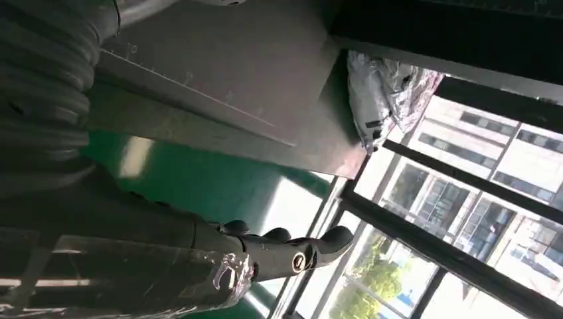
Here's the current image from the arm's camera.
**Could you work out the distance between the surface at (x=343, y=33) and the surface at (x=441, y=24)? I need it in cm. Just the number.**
10.8

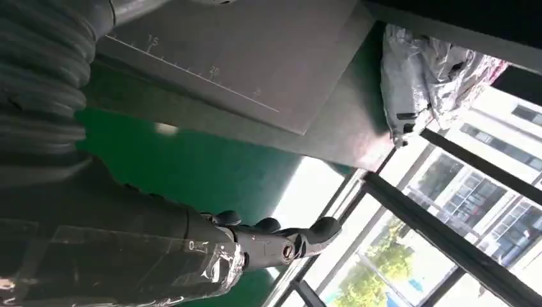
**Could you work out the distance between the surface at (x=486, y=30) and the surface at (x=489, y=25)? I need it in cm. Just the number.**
0.3

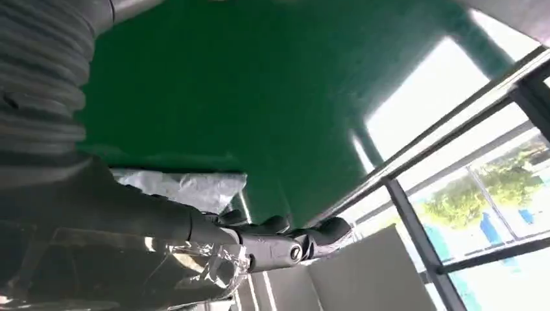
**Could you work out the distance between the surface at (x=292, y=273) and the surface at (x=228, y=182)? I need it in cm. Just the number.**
232.2

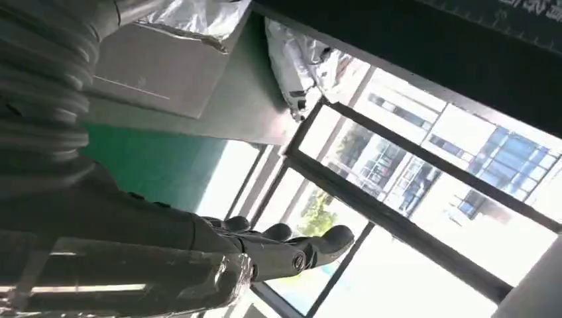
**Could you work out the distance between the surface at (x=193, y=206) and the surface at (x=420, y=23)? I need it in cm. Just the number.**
57.1

